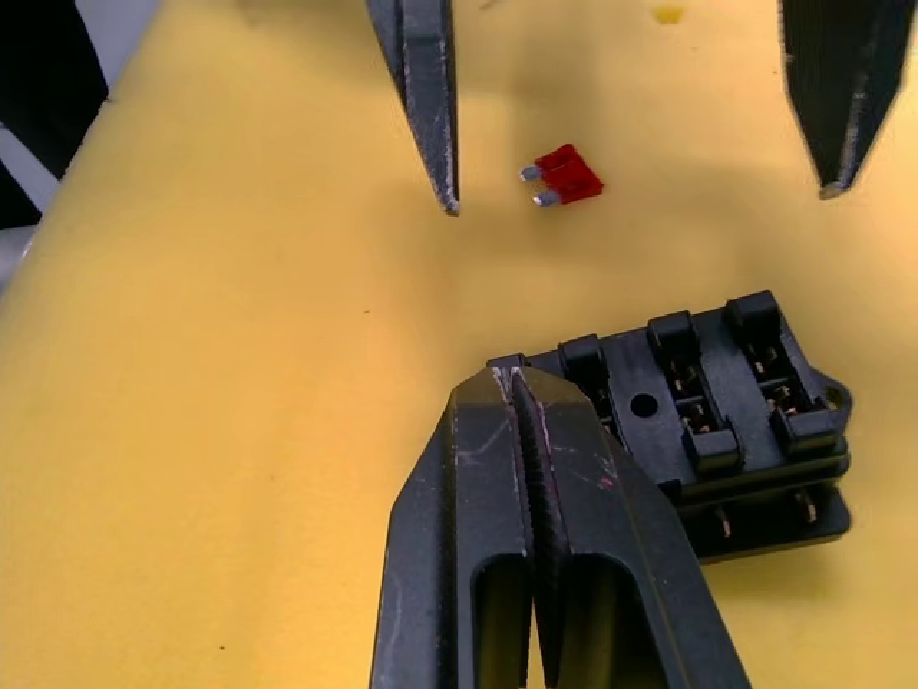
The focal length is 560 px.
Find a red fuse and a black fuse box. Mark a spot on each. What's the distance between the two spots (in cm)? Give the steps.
Red fuse: pixel (568, 178), depth ≈ 15.7 cm
Black fuse box: pixel (712, 395), depth ≈ 10.8 cm
Offset in the image plane ≈ 5.9 cm
Depth offset = 15.7 - 10.8 = 4.9 cm
Distance = √(offset in the image plane² + depth offset²) = √(5.9² + 4.9²) = 7.7 cm
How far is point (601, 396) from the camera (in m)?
0.115
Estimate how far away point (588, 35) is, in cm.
18.9
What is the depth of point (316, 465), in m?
0.119
